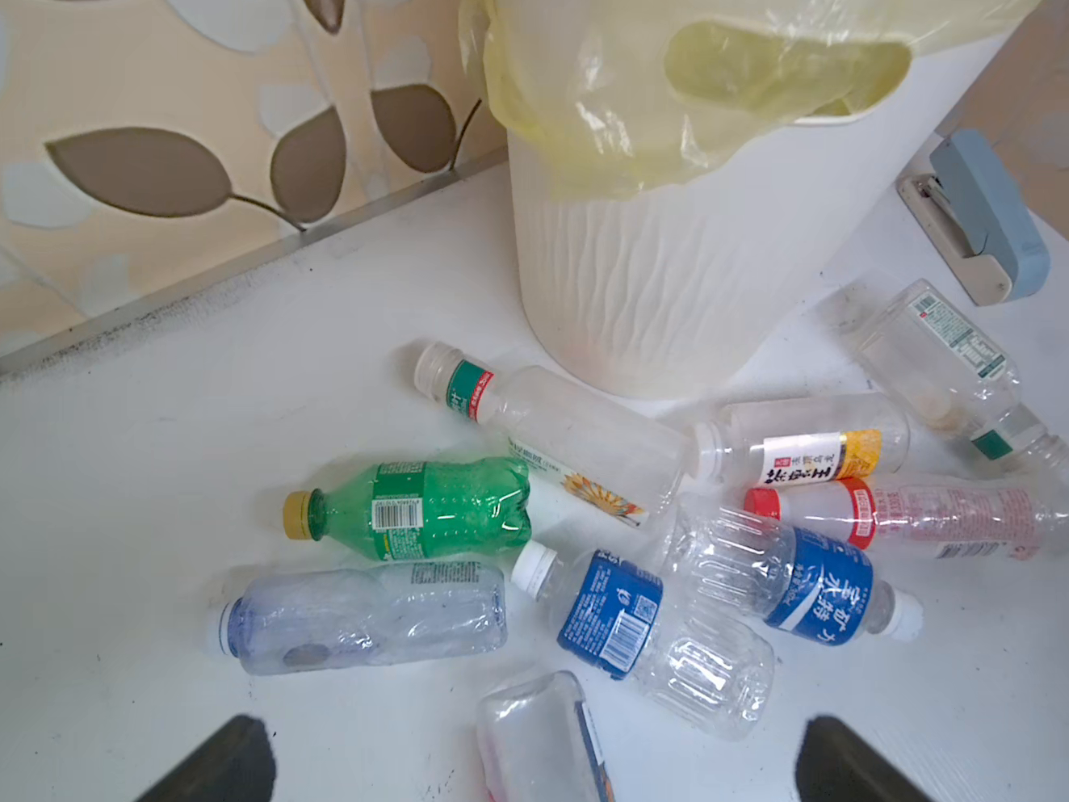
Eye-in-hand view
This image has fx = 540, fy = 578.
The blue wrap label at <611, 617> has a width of 4 cm.
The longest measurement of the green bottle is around 16 cm.
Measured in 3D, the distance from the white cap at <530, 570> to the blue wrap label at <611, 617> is 6 cm.
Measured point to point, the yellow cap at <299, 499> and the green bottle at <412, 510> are 8 cm apart.
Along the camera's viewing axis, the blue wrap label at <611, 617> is 31 cm out.
